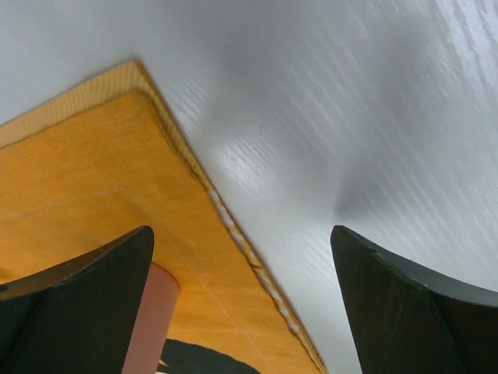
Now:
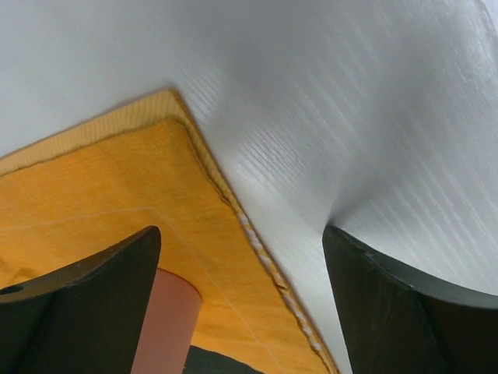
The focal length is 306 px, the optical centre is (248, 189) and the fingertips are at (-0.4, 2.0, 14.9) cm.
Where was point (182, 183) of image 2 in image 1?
[151, 159]
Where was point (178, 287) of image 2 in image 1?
[153, 273]
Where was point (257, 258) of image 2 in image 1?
[229, 235]
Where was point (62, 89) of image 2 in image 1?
[23, 64]
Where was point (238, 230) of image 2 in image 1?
[209, 207]
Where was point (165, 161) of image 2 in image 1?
[132, 136]
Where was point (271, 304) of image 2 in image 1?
[246, 285]
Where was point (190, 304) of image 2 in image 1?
[166, 293]
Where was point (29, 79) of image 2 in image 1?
out of view
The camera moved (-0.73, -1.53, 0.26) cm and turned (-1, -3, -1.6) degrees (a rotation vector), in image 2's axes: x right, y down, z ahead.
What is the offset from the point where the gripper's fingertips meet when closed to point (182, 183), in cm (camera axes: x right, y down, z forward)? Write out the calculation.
In image 1: (151, 159)
Lens distortion: small
With the camera's turn undone = (151, 159) rotated by (1, 3, 1.6) degrees = (169, 152)
Shift in y = 152 - 183 = -31 px
Pixels from centre = 152 - 189 = -37 px
Depth = (focal length × move down - pixels from centre × move ahead) / shift = (306 × (-1.53) - (-37) × 0.26) / (-31) = (-468.18 - (-9.62)) / (-31) = -458.56 / (-31) = 14.8 cm
Right of the camera = (x - centre x) × depth / focal length = (182 - 248) × 14.8 / 306 = -3.2 cm
Down from the camera = (y - centre y) × depth / focal length = (183 - 189) × 14.8 / 306 = -0.3 cm
From the fingertips = (right, down, depth) - fingertips = (-3.2, -0.3, 14.8) - (-0.4, 2.0, 14.9) = (-2.8, -2.3, -0.1) cm
Would the fingertips close on that exact spot? no
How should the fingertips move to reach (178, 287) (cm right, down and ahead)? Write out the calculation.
In image 1: (153, 273)
Lens distortion: small
With the camera's turn undone = (153, 273) rotated by (1, 3, 1.6) degrees = (169, 264)
Shift in y = 264 - 287 = -23 px
Pixels from centre = 264 - 189 = 75 px
Depth = (focal length × move down - pixels from centre × move ahead) / shift = (306 × (-1.53) - 75 × 0.26) / (-23) = (-468.18 - 19.5) / (-23) = -487.68 / (-23) = 21.2 cm
Right of the camera = (x - centre x) × depth / focal length = (178 - 248) × 21.2 / 306 = -4.8 cm
Down from the camera = (y - centre y) × depth / focal length = (287 - 189) × 21.2 / 306 = 6.8 cm
From the fingertips = (right, down, depth) - fingertips = (-4.8, 6.8, 21.2) - (-0.4, 2.0, 14.9) = (-4.4, 4.8, 6.3) cm
Would the fingertips close on that exact spot? no
